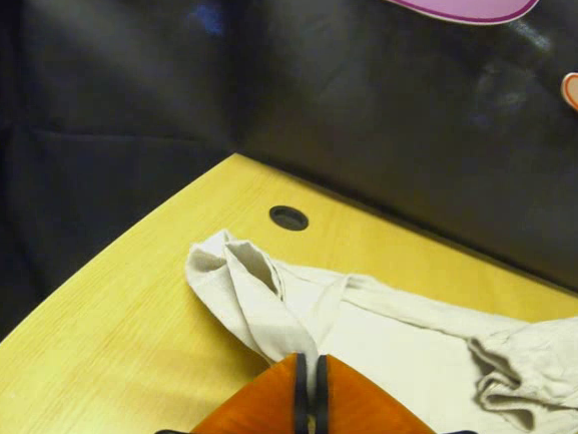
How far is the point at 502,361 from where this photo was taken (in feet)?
0.519

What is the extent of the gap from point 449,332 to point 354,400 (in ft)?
0.443

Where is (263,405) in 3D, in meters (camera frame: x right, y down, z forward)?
(-0.010, 0.073, 0.092)

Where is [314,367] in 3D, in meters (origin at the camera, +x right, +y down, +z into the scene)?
(0.010, 0.076, 0.127)

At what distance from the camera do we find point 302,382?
0.358 ft

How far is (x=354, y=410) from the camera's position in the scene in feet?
0.287

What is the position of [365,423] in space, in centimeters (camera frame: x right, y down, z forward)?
(2.2, 7.3, 7.9)

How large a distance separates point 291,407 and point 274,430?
0.015m

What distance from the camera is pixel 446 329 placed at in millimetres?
194

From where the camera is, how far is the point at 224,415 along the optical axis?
0.276ft

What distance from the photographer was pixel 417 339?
18.8 cm

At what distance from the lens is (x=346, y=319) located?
195 mm

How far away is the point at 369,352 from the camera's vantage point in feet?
0.576

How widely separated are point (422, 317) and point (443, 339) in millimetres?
25

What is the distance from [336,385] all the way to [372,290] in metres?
0.117

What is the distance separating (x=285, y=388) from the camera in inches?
4.10

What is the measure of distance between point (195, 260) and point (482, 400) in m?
0.204
